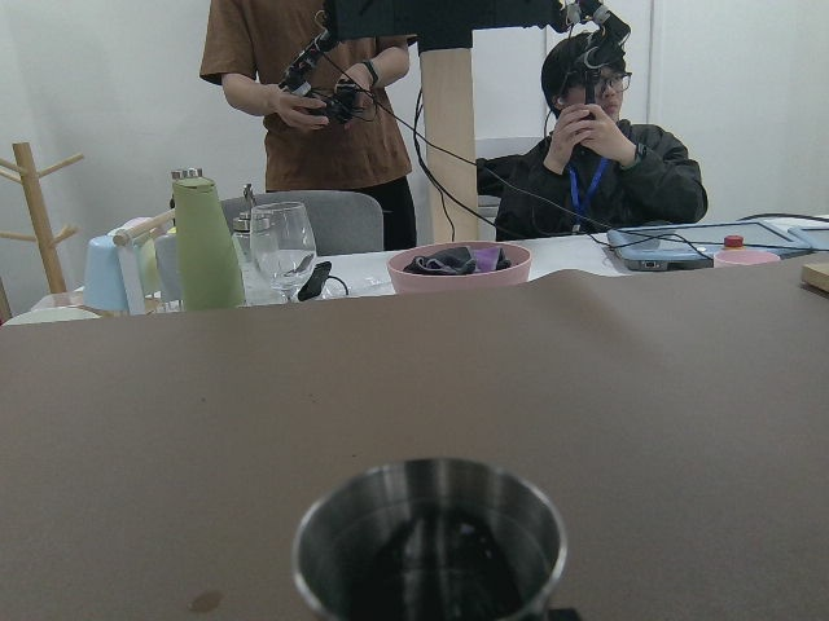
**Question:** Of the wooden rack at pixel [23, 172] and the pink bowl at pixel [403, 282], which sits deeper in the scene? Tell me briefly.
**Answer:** Looks like the wooden rack.

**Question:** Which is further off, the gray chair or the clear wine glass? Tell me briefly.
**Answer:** Farther: the gray chair

